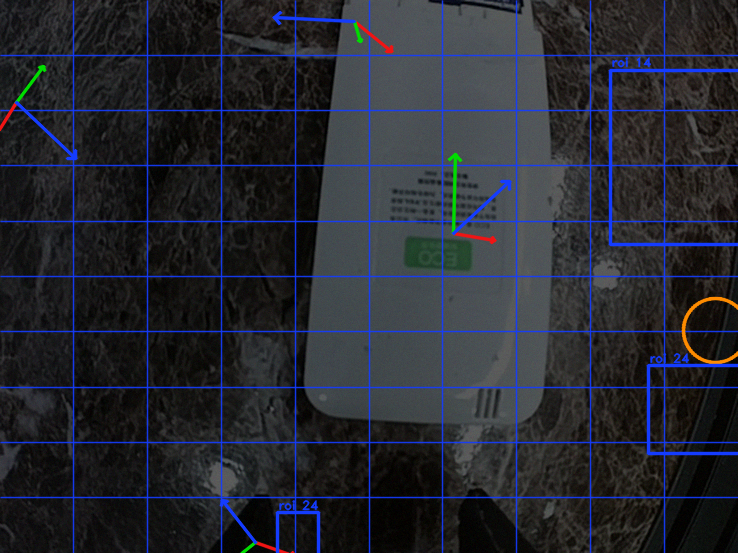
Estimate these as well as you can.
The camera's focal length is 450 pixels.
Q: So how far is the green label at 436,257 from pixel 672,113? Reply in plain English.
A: approx 10 centimeters
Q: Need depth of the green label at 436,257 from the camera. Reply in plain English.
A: Maybe 10 centimeters.
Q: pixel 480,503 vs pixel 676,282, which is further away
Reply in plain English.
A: Pixel 676,282 is further away.
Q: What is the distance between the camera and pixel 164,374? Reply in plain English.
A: Maybe 11 centimeters.
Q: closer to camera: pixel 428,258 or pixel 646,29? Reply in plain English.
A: The nearer one is pixel 428,258.
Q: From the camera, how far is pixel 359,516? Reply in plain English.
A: Approximately 11 centimeters.
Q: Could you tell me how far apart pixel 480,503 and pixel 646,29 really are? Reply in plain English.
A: ~16 centimeters
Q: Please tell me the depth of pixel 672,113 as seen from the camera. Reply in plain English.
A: Depth: 12 centimeters.
